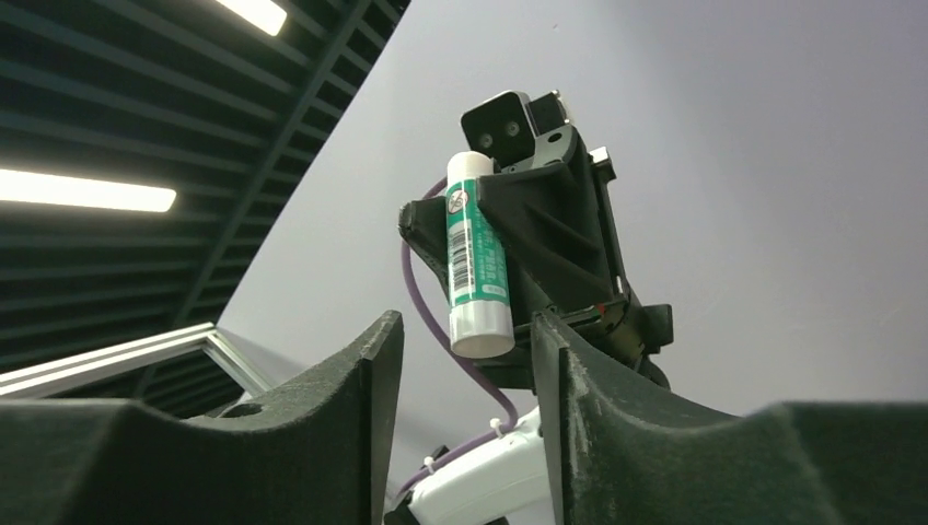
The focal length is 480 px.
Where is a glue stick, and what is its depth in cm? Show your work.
Position in the image: (478, 284)
Endpoints: (448, 255), (504, 253)
Span in the image = sqrt((504 - 448)^2 + (255 - 253)^2) = 56 px
Physical span ≈ 1.9 cm
Distance = focal length * physical span / span in the image = 480 * 1.9 / 56 = 16.3 cm
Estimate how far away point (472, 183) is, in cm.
17.0
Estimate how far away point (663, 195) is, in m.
0.645
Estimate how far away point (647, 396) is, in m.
0.087
